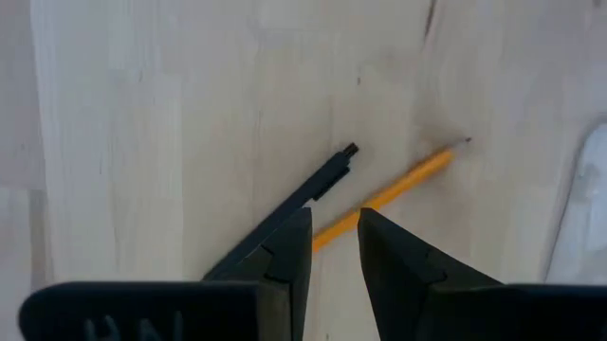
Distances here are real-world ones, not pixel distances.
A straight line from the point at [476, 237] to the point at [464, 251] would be 0.5 inches long.
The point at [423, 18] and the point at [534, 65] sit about 2.7 inches from each other.
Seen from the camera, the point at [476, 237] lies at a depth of 7.5 inches.
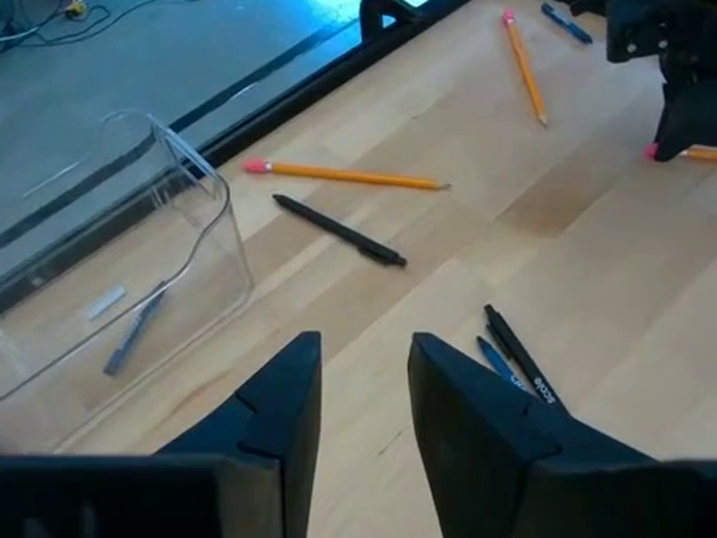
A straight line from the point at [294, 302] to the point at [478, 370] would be 13.0 inches long.
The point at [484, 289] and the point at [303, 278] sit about 5.6 inches from each other.
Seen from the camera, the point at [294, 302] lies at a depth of 16.2 inches.
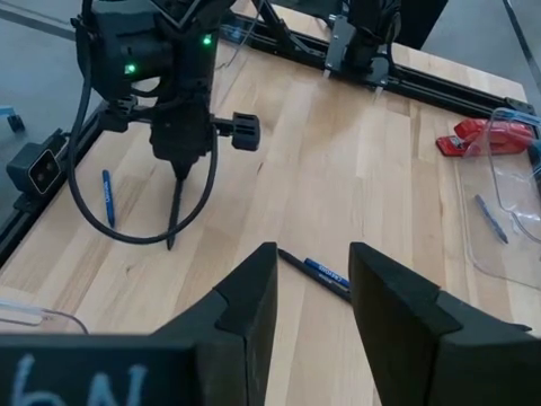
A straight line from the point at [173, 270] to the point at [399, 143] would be 17.1 inches long.
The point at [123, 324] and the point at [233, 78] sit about 17.5 inches from each other.
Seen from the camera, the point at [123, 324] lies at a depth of 15.3 inches.
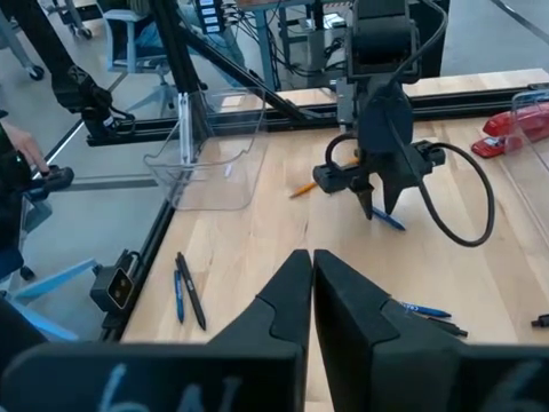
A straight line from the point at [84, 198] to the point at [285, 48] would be 68.7 inches long.
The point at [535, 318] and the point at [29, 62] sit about 179.5 inches from each other.
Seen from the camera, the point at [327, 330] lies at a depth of 3.5 inches.
